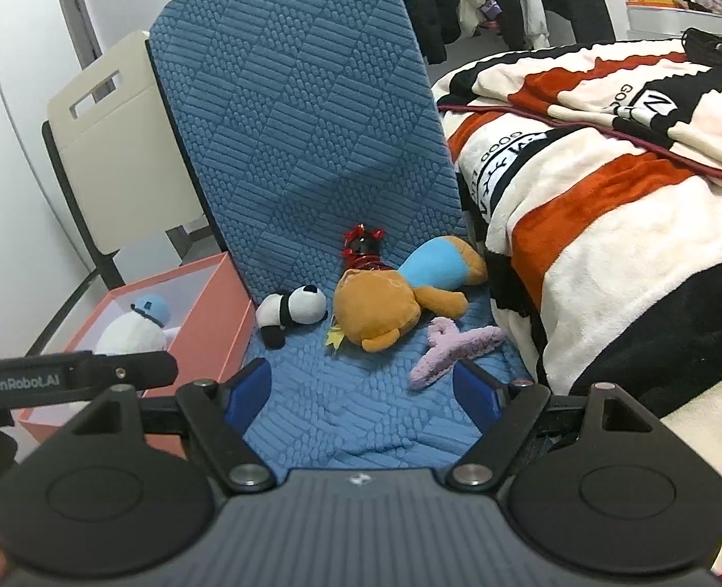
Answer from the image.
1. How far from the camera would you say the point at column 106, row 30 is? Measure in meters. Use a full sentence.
In camera coordinates, the point at column 106, row 30 has a depth of 1.142 m.
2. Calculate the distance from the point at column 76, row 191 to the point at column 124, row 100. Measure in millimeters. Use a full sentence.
The point at column 76, row 191 and the point at column 124, row 100 sit about 216 mm from each other.
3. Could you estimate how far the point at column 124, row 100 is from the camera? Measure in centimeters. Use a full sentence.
From the viewpoint of this photo, the point at column 124, row 100 is 45.3 cm away.
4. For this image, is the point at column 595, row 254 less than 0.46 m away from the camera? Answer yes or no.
Yes
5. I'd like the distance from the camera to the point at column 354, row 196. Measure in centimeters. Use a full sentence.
The camera sees the point at column 354, row 196 at a depth of 48.9 cm.
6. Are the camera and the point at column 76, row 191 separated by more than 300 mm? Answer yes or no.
Yes
